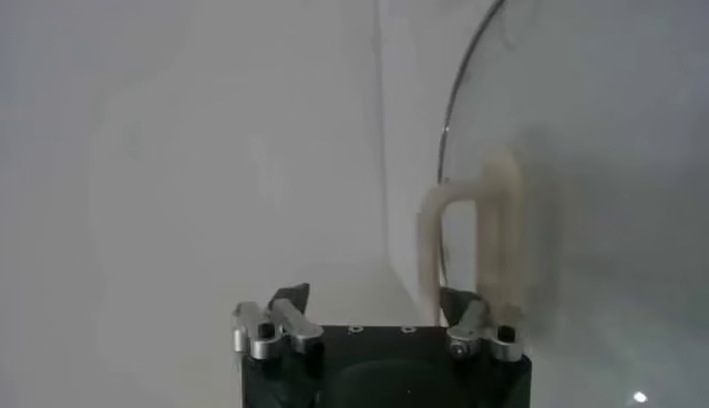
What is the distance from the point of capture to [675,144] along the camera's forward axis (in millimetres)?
117

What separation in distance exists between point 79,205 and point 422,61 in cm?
48.5

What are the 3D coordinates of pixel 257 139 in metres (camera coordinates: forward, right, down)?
(0.508, -0.138, -0.092)

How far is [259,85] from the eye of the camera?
492 mm

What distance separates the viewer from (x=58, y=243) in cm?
49.9

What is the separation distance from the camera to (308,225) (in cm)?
54.8

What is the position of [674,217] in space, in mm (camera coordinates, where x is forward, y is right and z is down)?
(118, 104, 4)

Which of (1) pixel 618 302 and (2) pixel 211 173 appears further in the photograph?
(2) pixel 211 173

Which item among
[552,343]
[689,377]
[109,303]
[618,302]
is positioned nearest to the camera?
[689,377]

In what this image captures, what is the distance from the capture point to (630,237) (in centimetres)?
13.3

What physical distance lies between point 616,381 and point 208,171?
1.619 ft

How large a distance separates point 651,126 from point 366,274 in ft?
1.584

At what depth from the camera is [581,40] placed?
0.498 ft

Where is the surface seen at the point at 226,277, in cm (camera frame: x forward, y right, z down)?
(54.9, -19.6, 10.9)

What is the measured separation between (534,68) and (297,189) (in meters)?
0.396

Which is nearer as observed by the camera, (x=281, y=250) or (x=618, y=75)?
(x=618, y=75)

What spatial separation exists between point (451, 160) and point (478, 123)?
0.179ft

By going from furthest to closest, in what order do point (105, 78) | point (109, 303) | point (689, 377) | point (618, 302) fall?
point (109, 303)
point (105, 78)
point (618, 302)
point (689, 377)

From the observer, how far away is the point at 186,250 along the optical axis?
53.0cm

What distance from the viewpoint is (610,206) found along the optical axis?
140 millimetres

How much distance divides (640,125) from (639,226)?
3.6cm

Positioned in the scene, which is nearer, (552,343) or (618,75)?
(618,75)

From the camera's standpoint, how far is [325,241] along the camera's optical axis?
1.829 feet
